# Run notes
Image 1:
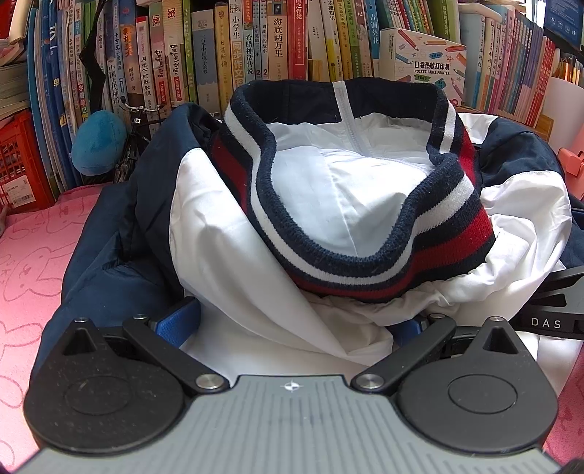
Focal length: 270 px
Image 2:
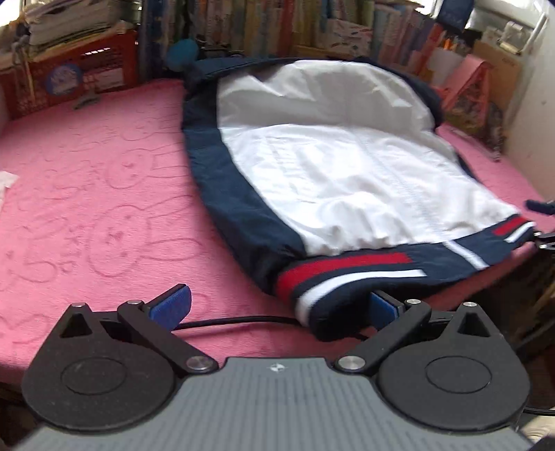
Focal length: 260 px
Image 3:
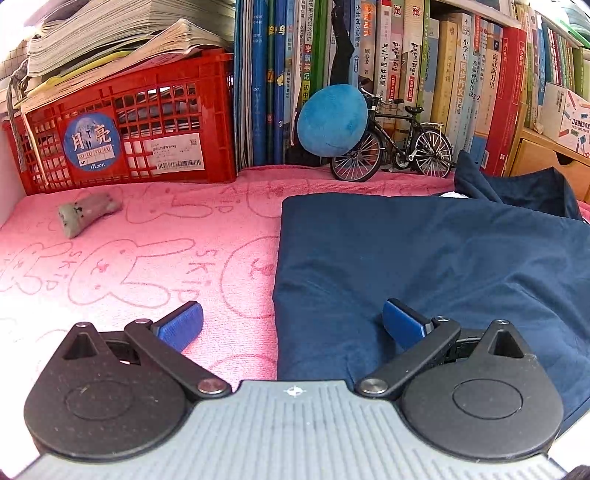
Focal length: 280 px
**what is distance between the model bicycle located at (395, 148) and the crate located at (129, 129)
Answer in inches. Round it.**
12 inches

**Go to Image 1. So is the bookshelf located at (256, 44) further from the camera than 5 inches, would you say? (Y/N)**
Y

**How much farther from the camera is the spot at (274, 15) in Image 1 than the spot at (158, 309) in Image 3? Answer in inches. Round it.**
3 inches

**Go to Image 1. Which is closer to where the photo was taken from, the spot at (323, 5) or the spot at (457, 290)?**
the spot at (457, 290)

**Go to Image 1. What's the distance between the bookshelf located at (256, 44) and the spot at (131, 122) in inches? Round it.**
7 inches

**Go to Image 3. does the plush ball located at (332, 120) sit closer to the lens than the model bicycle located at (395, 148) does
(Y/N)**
Y

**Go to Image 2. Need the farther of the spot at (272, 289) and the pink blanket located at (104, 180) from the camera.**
the pink blanket located at (104, 180)

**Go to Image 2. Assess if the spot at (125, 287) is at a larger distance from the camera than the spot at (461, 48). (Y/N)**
N

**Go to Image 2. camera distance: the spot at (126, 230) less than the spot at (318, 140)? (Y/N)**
Y

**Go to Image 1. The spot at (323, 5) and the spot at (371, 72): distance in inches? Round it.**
5 inches

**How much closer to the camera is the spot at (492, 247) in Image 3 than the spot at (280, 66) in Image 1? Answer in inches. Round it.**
5 inches

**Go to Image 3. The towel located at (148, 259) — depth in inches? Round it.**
7 inches

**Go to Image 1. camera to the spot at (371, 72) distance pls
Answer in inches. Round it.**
12 inches

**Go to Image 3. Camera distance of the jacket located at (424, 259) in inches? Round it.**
6 inches

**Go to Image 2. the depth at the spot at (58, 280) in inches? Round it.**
7 inches

